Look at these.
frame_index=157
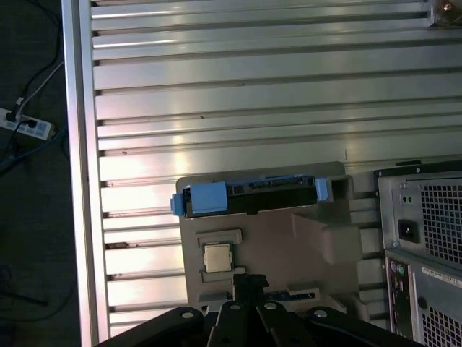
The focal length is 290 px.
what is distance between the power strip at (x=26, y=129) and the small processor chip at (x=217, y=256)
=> 1217 mm
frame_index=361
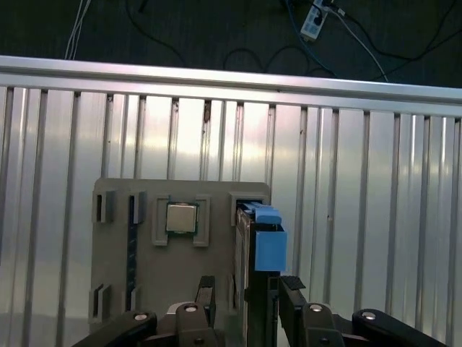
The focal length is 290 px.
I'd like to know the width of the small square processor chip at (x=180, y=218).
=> 34 mm
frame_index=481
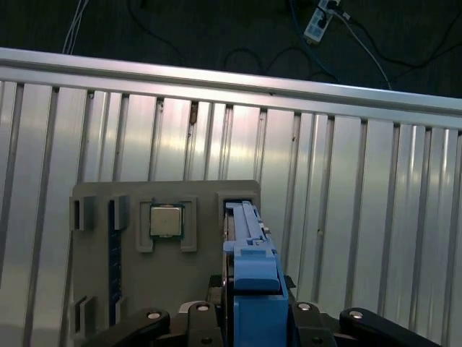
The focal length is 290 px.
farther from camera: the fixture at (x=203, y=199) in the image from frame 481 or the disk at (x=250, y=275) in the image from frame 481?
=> the fixture
